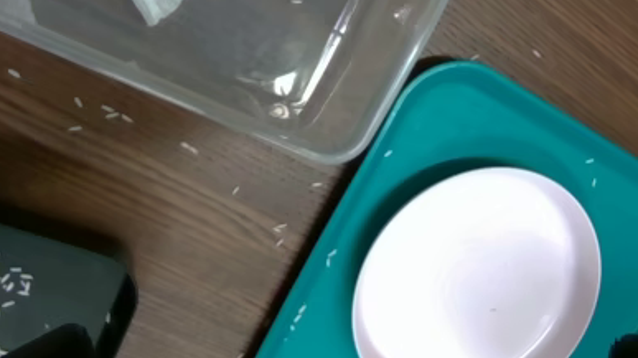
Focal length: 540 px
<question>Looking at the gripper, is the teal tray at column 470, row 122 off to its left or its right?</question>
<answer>right</answer>
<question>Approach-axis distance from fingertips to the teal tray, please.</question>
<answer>0.262 metres</answer>
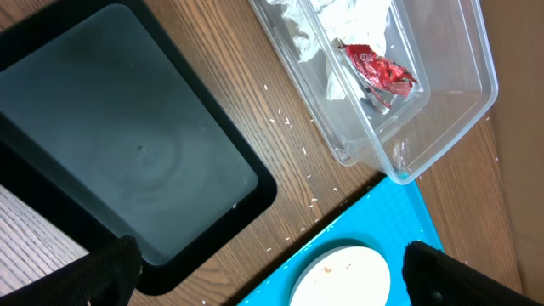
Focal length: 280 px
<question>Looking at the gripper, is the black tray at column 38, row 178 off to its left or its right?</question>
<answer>left</answer>
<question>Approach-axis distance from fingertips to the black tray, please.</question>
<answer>0.155 metres</answer>
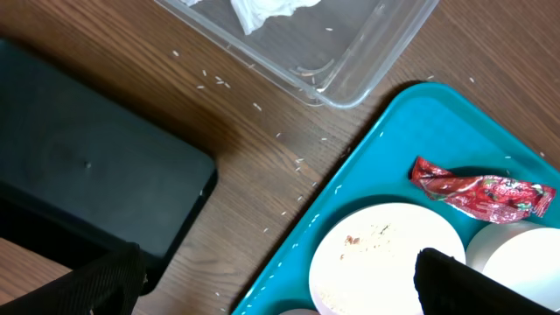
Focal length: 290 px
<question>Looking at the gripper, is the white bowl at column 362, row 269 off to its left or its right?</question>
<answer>right</answer>
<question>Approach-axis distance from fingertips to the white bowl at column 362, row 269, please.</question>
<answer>0.181 metres</answer>
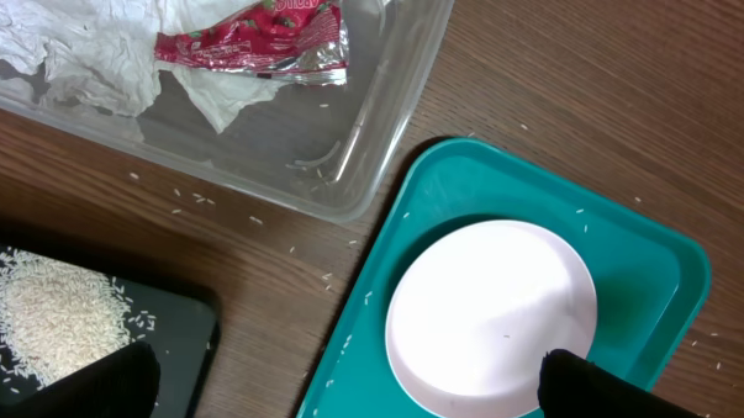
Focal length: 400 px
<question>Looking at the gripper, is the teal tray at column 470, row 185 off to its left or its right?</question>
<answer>right</answer>
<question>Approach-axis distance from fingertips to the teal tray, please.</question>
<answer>0.242 metres</answer>
